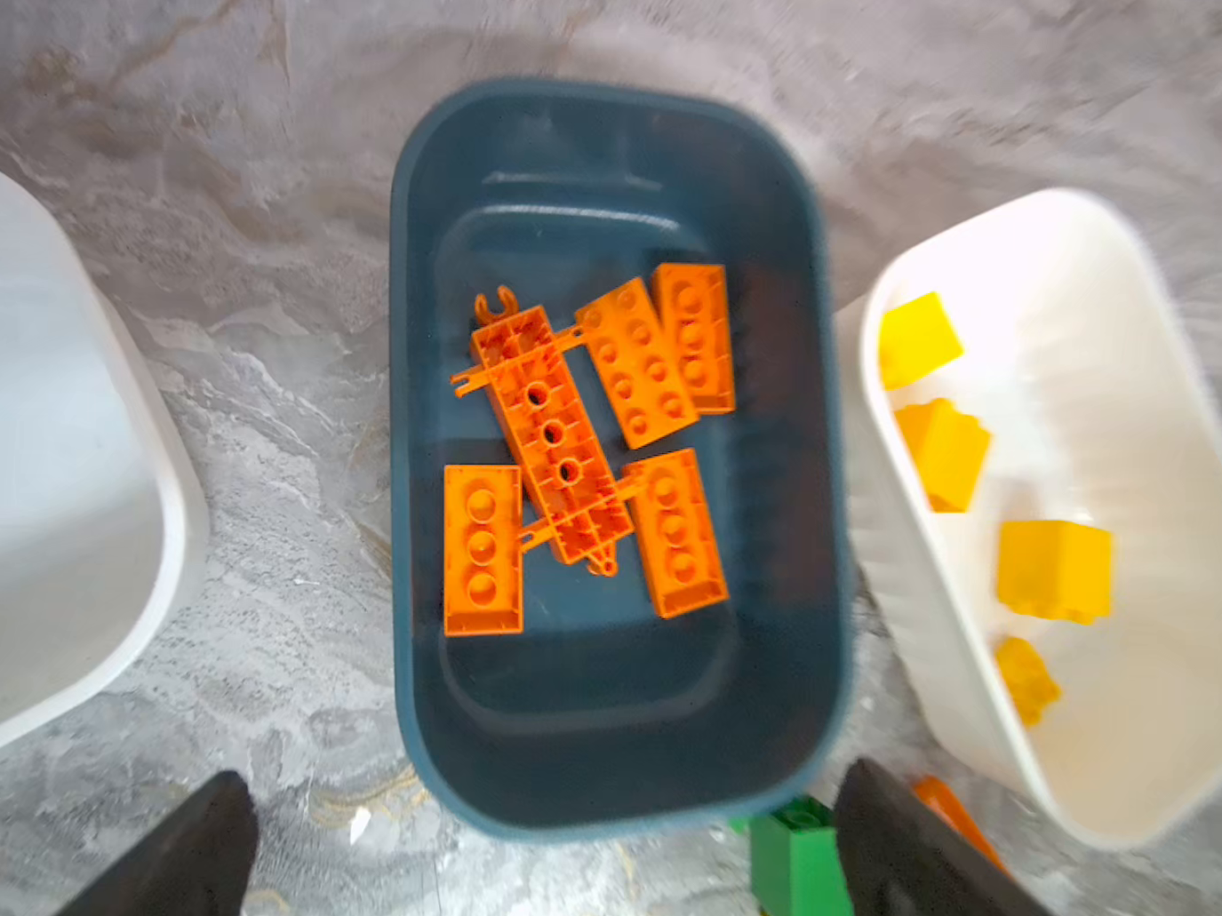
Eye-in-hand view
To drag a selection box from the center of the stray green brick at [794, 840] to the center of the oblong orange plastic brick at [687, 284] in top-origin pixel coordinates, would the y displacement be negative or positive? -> negative
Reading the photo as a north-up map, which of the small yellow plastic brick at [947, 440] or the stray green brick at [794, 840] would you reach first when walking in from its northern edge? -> the small yellow plastic brick
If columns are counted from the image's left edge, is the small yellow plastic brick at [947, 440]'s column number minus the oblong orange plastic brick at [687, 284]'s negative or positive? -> positive
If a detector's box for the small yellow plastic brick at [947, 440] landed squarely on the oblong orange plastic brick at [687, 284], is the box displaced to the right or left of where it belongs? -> left
